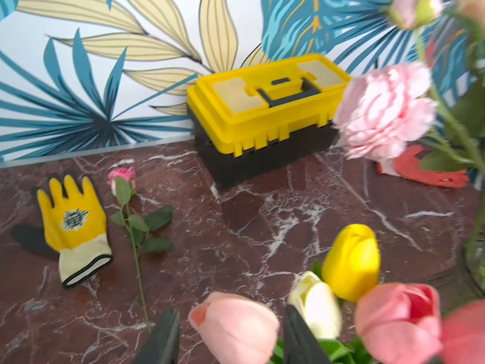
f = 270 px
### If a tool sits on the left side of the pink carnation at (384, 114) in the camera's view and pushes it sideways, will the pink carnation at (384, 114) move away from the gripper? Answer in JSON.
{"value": "yes"}

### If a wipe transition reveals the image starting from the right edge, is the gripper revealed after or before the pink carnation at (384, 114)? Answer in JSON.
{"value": "after"}

